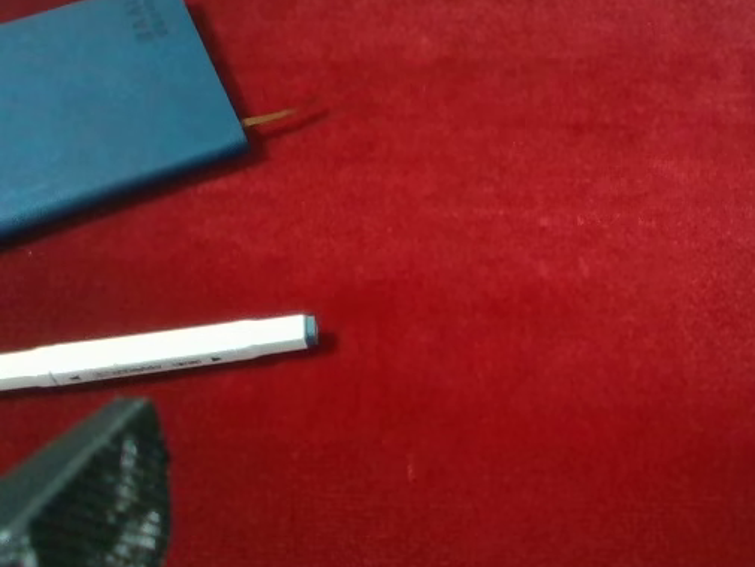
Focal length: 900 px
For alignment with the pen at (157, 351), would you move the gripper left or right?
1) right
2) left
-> 2)
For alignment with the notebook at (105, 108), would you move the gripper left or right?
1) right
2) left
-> 2)
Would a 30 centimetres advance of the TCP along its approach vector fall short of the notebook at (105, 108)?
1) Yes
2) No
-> 1)
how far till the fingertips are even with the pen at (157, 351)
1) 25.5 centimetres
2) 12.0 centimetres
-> 1)
